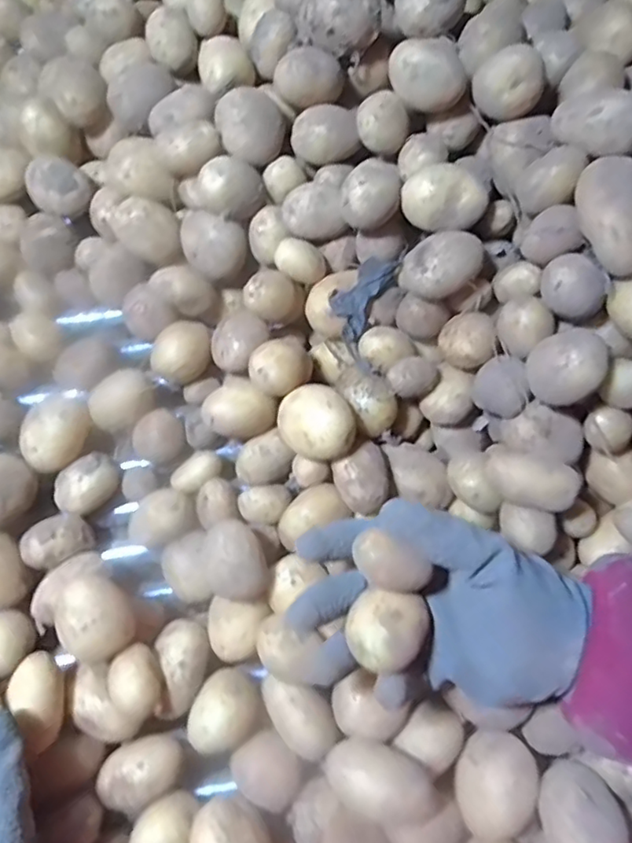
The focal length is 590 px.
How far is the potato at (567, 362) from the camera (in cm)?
34.5
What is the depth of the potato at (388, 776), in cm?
32.9
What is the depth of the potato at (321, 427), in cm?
38.1
